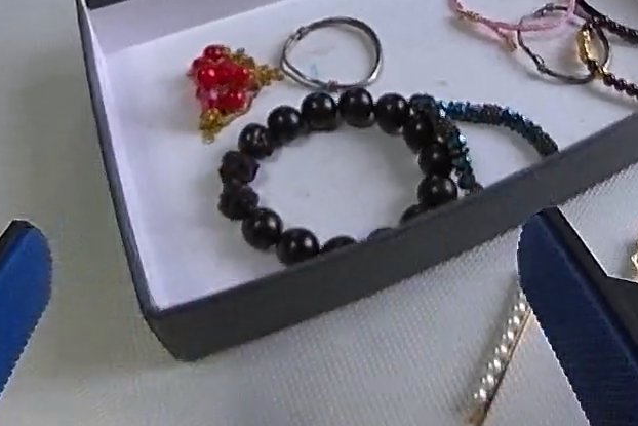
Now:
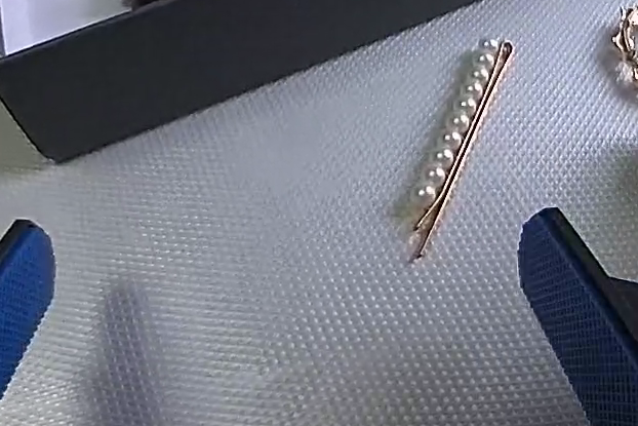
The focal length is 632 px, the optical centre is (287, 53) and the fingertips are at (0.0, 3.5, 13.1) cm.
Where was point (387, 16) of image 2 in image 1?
[453, 250]
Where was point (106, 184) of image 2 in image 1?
[226, 382]
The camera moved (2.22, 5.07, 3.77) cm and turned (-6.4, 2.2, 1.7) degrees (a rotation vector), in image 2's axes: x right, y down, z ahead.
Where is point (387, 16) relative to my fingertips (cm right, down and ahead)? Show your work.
In image 1: (453, 250)
Lens distortion: too large to triangulate
Depth ≈ 16.9 cm
Right of the camera = (x − centre x) × depth ÷ focal length = (387 − 287) × 16.9 ÷ 632 = 2.7 cm
Down from the camera = (y − centre y) × depth ÷ focal length = (16 − 53) × 16.9 ÷ 632 = -1.0 cm
From the fingertips = (right, down, depth) − fingertips = (2.7, -1.0, 16.9) − (0.0, 3.5, 13.1) = (2.7, -4.5, 3.8) cm
Between the fingers? no
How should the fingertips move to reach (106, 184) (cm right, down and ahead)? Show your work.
In image 1: (226, 382)
Lens distortion: too large to triangulate
Depth ≈ 15.1 cm
Right of the camera ≈ -4.5 cm
Down from the camera ≈ 3.3 cm
From the fingertips = (right, down, depth) − fingertips = (-4.5, 3.3, 15.1) − (0.0, 3.5, 13.1) = (-4.5, -0.2, 2.0) cm
Between the fingers? no
